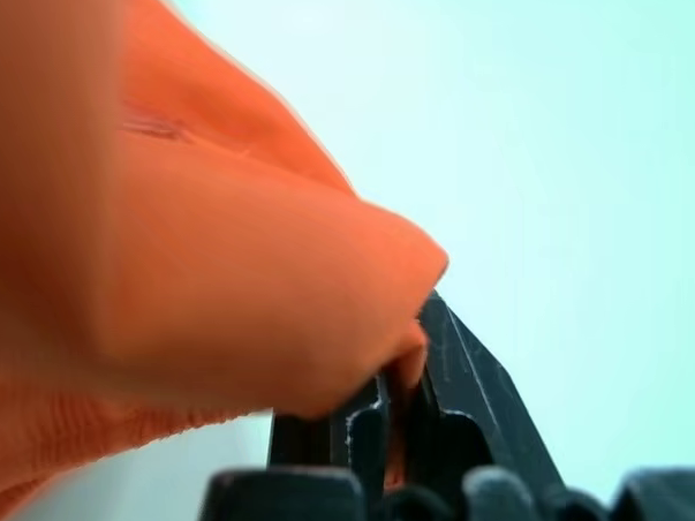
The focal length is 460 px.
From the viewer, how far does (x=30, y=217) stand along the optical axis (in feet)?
0.324

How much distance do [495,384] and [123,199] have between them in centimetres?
6.2

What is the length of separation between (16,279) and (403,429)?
8.2 centimetres

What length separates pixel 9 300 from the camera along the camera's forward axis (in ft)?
0.259

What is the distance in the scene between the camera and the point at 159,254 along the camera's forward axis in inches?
2.59

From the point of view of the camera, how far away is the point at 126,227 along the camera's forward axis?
0.221 feet

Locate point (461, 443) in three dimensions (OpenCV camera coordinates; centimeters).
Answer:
(1.6, 2.5, 6.2)

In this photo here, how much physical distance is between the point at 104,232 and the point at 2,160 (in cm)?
6.8

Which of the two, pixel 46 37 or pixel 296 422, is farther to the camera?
pixel 46 37

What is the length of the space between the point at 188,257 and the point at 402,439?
42 millimetres

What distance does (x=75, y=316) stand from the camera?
6.6 cm

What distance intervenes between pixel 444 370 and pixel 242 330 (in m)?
0.030

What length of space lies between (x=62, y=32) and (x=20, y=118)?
0.087ft

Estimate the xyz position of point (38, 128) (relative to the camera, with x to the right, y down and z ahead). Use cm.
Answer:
(-7.8, -3.3, 11.2)

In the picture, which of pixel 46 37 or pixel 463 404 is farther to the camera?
pixel 46 37

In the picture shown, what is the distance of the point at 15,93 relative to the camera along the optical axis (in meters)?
0.113

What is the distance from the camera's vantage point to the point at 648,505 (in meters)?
0.050

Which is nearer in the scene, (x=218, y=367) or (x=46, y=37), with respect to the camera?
(x=218, y=367)

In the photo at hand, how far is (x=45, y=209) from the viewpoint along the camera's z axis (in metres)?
0.099

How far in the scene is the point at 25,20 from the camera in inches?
3.62

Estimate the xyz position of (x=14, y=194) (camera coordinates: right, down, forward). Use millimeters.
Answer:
(-78, -16, 104)
